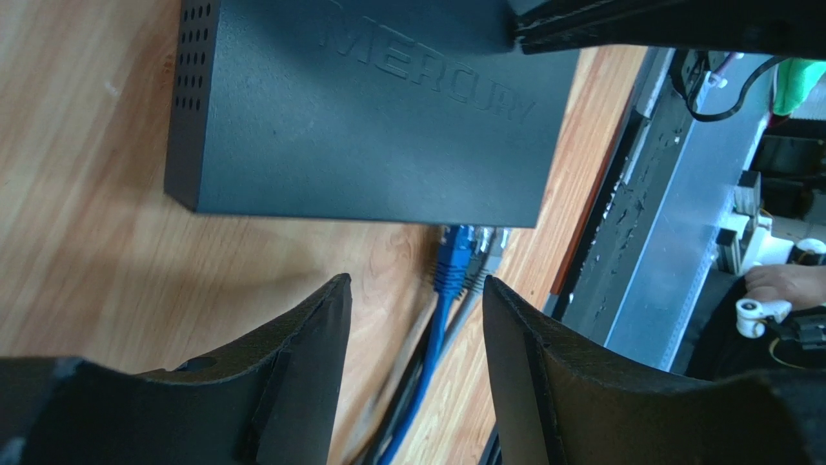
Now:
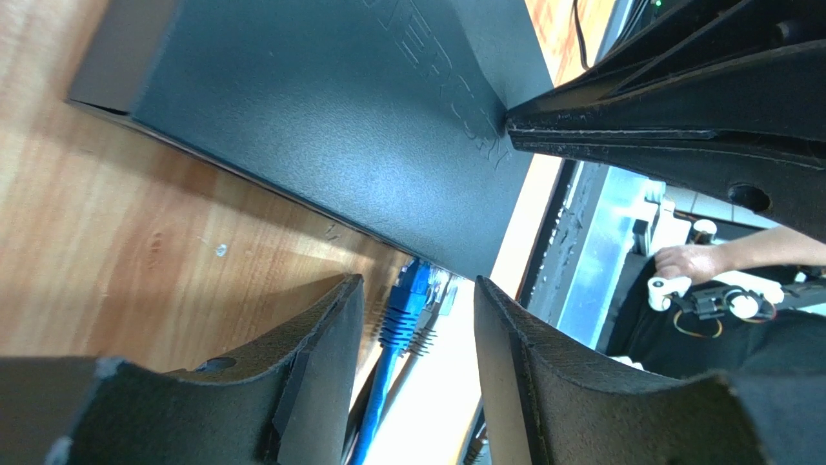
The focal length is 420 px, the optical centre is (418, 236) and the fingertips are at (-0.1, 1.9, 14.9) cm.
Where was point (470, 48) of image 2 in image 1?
out of view
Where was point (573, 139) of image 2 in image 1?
[577, 22]
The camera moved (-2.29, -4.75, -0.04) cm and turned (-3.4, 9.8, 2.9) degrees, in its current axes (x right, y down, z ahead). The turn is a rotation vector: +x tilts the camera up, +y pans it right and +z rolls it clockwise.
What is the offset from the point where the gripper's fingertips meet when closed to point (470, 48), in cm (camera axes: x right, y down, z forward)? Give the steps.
Match in image 1: out of view, so can't triangulate
Depth by eye: about 13.4 cm
Right of the camera = (x - centre x) * depth / focal length = (470 - 418) * 13.4 / 420 = 1.7 cm
Down from the camera = (y - centre y) * depth / focal length = (48 - 236) * 13.4 / 420 = -6.0 cm
From the fingertips = (right, down, depth) - fingertips = (1.7, -6.0, 13.4) - (-0.1, 1.9, 14.9) = (1.8, -7.9, -1.5) cm
Between the fingers? no
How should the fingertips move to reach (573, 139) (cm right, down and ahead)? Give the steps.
Match in image 1: (577, 22)
Lens distortion: small
With the camera's turn undone = (577, 22) rotated by (3.4, -9.8, -2.9) degrees = (492, -5)
Disparity in y = -5 - 139 = -144 px
Pixels from centre = -5 - 236 = -241 px
Depth = (focal length * move down - pixels from centre * move ahead) / disparity = (420 * (-4.75) - (-241) * (-0.04)) / (-144) = (-1995 - 9.64) / (-144) = -2004.64 / (-144) = 13.9 cm
Right of the camera = (x - centre x) * depth / focal length = (573 - 418) * 13.9 / 420 = 5.1 cm
Down from the camera = (y - centre y) * depth / focal length = (139 - 236) * 13.9 / 420 = -3.2 cm
From the fingertips = (right, down, depth) - fingertips = (5.1, -3.2, 13.9) - (-0.1, 1.9, 14.9) = (5.2, -5.1, -1.0) cm
Between the fingers? no
